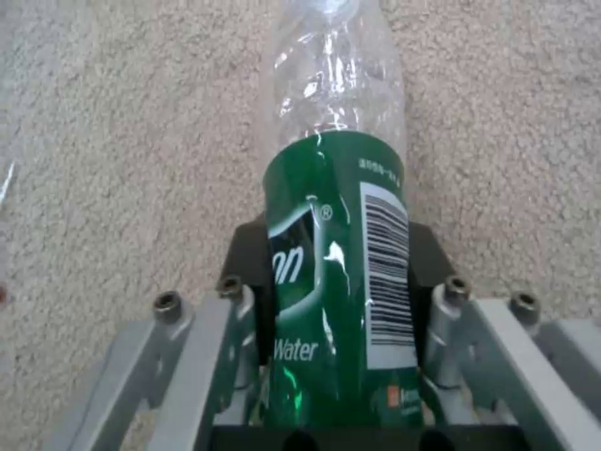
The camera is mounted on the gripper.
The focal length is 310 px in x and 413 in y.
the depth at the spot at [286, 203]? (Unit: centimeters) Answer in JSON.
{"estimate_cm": 9.9}
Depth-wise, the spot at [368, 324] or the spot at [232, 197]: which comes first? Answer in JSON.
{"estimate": "spot at [368, 324]"}
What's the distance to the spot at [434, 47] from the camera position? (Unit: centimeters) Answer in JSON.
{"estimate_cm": 16.1}
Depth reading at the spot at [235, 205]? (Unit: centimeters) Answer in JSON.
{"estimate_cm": 16.0}
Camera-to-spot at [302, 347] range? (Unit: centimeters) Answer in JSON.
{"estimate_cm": 8.6}
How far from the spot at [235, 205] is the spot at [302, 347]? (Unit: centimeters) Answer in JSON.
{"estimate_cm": 8.9}
